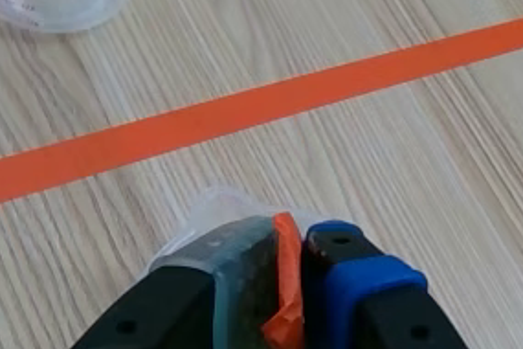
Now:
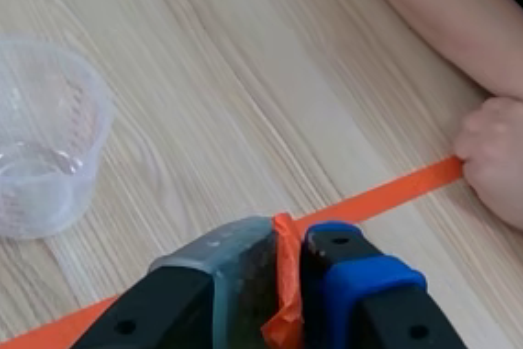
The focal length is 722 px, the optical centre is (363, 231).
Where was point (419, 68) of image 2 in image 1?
out of view
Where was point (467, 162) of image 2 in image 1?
out of view
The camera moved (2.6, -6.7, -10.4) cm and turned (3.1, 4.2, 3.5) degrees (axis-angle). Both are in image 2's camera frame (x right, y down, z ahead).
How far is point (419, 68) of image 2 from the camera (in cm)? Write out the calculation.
Match in image 1: out of view, so can't triangulate
Depth by eye: about 61.7 cm
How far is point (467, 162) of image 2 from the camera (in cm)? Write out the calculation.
Match in image 1: out of view, so can't triangulate
Depth by eye: about 56.2 cm
